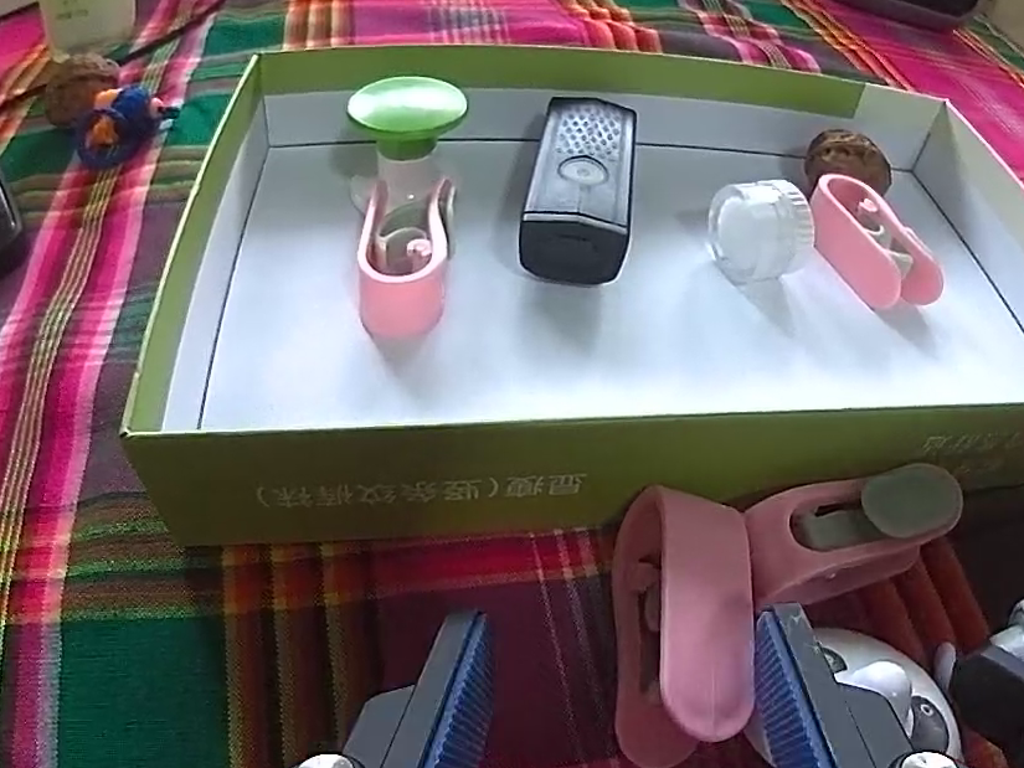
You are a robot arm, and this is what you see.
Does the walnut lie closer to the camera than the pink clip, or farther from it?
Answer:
farther
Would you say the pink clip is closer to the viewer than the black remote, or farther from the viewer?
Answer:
closer
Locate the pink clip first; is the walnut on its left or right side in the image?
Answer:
right
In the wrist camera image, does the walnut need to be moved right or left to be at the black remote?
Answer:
left
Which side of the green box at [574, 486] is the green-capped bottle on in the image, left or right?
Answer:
left
